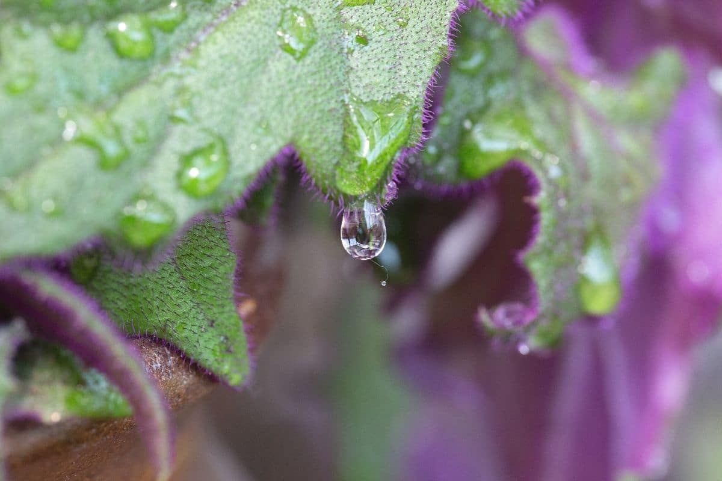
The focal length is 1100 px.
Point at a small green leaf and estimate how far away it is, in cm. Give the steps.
Pixel: (178, 299)
Edges: (83, 254), (245, 336)
Span in pixels = √((245 - 83)² + (336 - 254)²) = 182 px
Actual span ≈ 1.5 cm
Distance = focal length × actual span / span in pixels = 1100 × 1.5 / 182 = 9.1 cm
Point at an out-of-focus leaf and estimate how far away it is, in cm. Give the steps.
Pixel: (556, 147)
Edges: (481, 14), (609, 311)
Span in pixels = √((609 - 481)² + (311 - 14)²) = 323 px
Actual span ≈ 3.4 cm
Distance = focal length × actual span / span in pixels = 1100 × 3.4 / 323 = 11.6 cm
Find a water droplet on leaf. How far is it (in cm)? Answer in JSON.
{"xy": [372, 141], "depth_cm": 8.9}
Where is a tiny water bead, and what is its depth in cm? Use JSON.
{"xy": [598, 278], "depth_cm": 11.5}
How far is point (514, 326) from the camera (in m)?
0.108
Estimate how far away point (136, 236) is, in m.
0.079
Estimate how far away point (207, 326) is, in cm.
9.3
